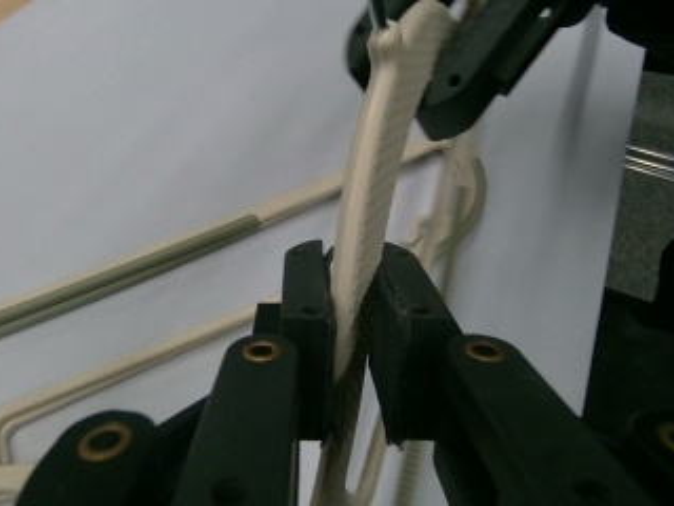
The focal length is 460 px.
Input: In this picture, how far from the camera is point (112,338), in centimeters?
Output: 21.7 cm
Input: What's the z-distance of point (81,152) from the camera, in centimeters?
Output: 28.6 cm
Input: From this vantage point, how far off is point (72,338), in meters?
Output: 0.216 m
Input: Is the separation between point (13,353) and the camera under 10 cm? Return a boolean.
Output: false
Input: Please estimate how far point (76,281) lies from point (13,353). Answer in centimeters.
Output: 4.6 cm
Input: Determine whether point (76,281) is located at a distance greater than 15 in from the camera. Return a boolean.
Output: false
